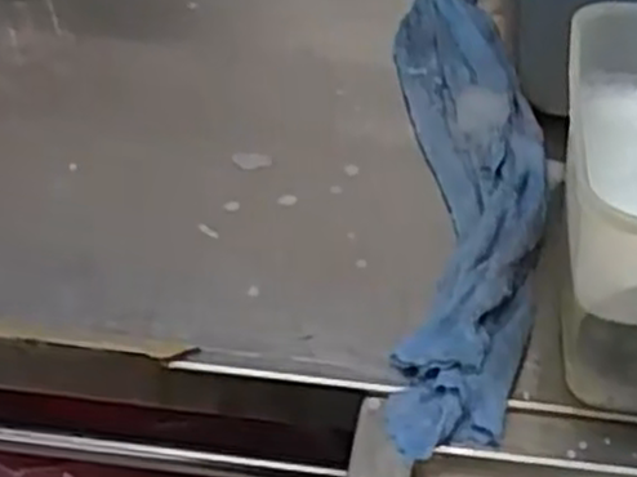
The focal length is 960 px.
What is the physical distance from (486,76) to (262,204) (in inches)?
9.82

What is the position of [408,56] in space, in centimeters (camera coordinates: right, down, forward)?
(8.3, -17.0, 88.0)

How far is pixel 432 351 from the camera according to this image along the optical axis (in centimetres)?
57.0

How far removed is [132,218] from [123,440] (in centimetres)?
15.9

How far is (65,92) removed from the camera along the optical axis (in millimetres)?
894

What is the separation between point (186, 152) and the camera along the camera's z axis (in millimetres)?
800

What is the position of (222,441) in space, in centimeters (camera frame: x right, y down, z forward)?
(-6.7, 14.5, 71.3)

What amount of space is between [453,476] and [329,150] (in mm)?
298

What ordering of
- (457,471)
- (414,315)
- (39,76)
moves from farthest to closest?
1. (39,76)
2. (414,315)
3. (457,471)

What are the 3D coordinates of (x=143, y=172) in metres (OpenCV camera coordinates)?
(-0.134, -0.052, 0.763)

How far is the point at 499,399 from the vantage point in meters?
0.55

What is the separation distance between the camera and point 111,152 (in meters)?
0.76

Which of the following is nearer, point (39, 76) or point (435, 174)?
point (435, 174)

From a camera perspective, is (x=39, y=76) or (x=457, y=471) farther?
(x=39, y=76)

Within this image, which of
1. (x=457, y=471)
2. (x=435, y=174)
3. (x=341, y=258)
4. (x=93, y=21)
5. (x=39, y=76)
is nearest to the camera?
(x=457, y=471)

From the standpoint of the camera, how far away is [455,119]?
2.586 feet

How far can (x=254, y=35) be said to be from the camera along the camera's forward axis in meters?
1.14

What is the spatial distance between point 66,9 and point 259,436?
739 mm

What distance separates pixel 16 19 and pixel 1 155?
1.194 feet

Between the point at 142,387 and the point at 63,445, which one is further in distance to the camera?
the point at 63,445

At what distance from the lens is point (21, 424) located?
0.73 meters

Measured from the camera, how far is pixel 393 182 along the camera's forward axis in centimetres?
73.2

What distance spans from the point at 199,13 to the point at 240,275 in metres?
0.60
